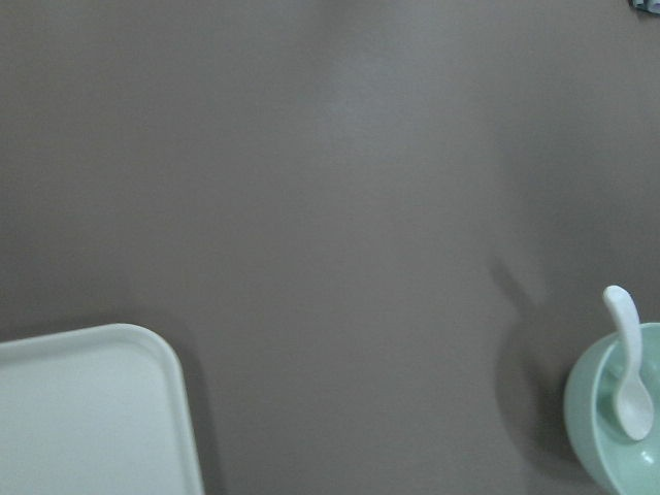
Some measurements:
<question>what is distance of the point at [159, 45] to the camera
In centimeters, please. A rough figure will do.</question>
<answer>34 cm or so.</answer>
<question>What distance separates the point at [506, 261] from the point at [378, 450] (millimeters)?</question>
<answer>Somewhere around 176 mm.</answer>
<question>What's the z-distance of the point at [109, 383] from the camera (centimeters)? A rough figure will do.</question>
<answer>Estimated at 29 cm.</answer>
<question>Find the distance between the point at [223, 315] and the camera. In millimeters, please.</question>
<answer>Roughly 315 mm from the viewpoint.</answer>
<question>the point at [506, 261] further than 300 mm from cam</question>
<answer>Yes</answer>
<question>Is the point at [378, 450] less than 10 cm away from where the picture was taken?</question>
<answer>No</answer>
